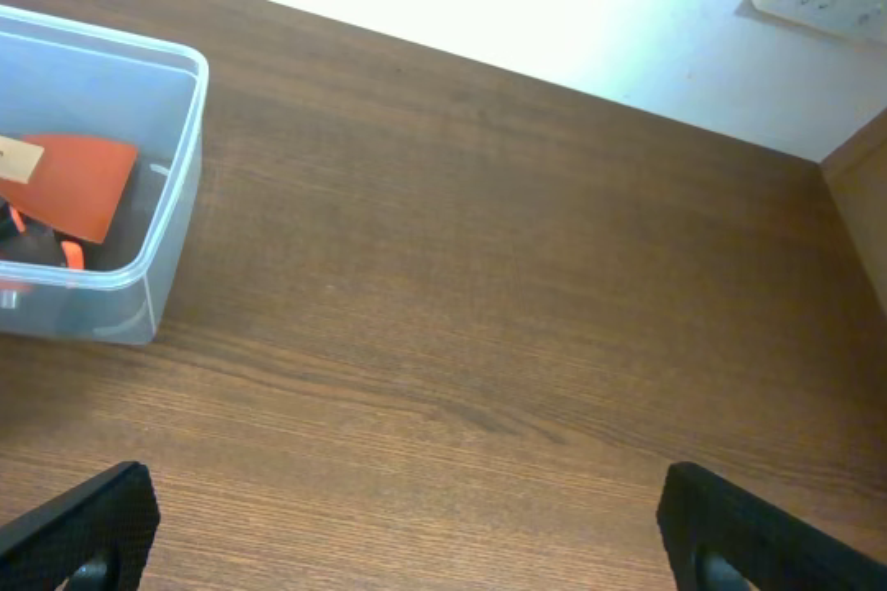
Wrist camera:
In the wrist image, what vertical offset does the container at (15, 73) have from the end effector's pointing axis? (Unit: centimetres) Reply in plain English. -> Jog 5.9 cm up.
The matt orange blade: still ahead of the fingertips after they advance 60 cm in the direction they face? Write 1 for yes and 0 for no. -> 0
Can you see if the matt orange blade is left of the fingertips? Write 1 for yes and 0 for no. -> 1
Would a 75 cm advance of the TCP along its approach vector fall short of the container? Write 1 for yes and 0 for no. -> 0
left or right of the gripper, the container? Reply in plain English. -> Left, I think.
